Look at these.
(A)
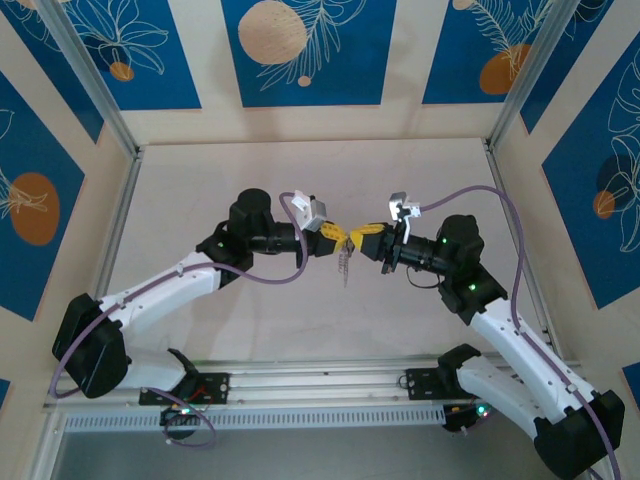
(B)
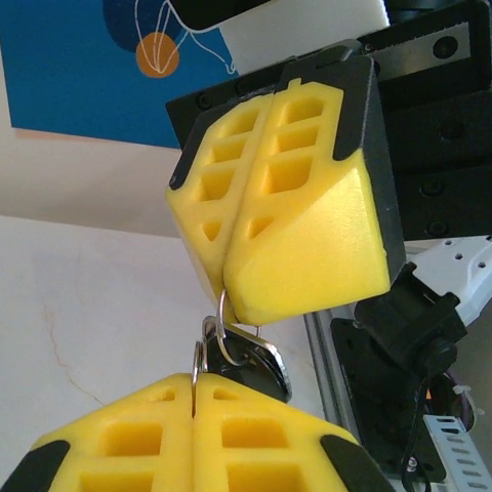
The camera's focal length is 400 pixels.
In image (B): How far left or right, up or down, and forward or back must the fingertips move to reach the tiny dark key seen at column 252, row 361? Right: 13 mm, up: 9 mm, forward: 1 mm.
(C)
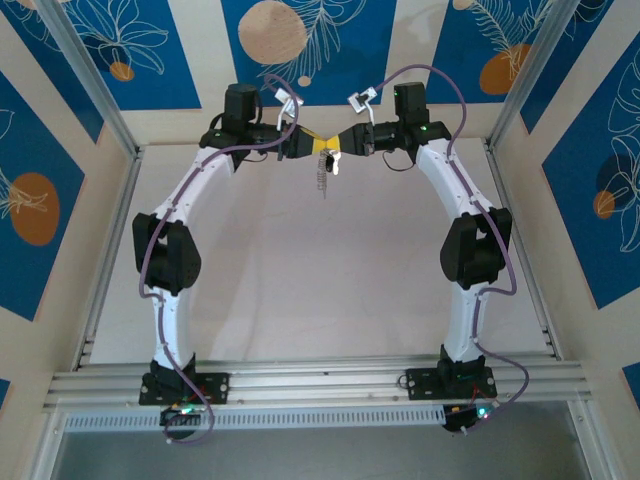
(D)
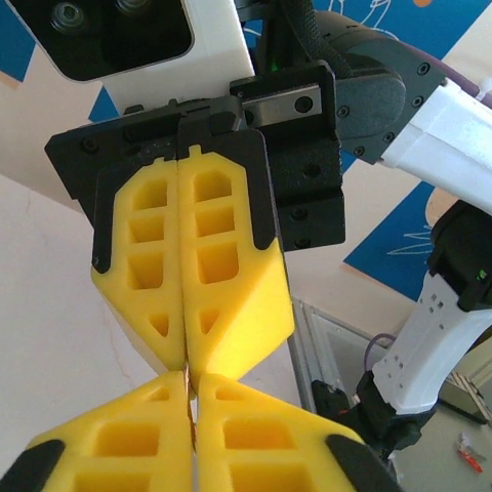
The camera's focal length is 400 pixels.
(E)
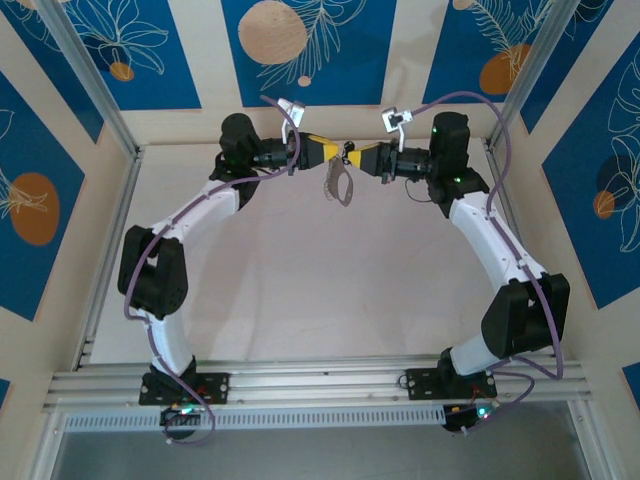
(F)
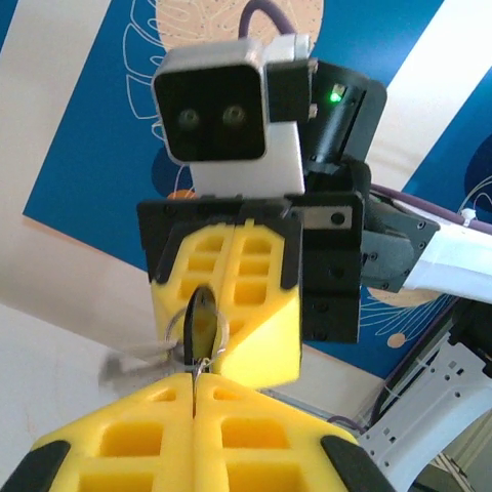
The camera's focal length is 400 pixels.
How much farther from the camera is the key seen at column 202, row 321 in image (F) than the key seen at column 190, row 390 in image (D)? 39 mm.
